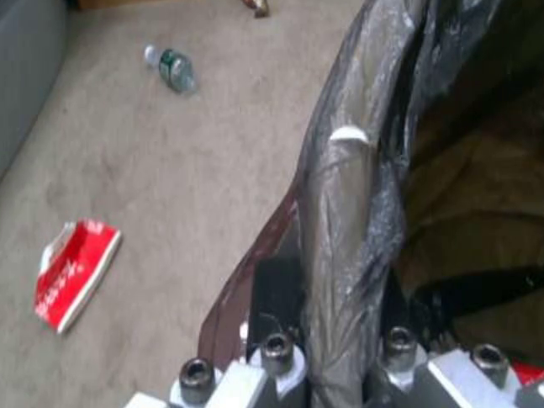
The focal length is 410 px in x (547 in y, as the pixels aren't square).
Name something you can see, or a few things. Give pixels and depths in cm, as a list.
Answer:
- green label [172, 68]: 95.0 cm

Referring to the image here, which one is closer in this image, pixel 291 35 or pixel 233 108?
pixel 233 108

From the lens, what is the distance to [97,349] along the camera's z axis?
0.612m

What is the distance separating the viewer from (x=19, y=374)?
596mm

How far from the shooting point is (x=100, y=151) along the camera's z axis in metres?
0.876

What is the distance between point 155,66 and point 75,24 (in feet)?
1.153

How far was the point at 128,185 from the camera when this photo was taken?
81.1 cm

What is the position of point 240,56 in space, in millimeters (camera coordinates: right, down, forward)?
(-78, -273, 1044)

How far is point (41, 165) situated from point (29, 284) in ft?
0.816

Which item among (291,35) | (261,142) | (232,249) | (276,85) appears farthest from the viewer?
(291,35)

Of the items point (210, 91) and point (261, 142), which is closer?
point (261, 142)

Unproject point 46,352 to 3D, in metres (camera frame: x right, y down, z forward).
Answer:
(-0.340, 0.169, 0.617)

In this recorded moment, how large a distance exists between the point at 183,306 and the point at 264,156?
0.955ft

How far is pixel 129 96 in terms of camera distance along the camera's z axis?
981mm

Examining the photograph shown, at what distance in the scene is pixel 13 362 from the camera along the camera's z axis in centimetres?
60.9

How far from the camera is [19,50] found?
3.030 ft

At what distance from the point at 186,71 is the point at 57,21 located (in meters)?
0.398

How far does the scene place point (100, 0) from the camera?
50.00 inches
